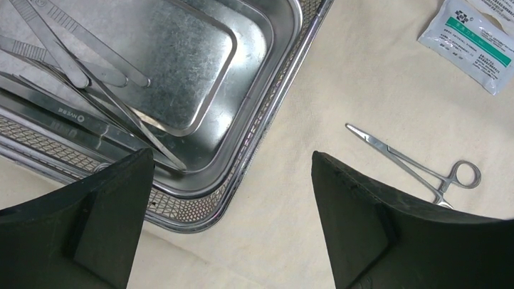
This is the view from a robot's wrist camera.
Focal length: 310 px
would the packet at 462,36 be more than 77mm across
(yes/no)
No
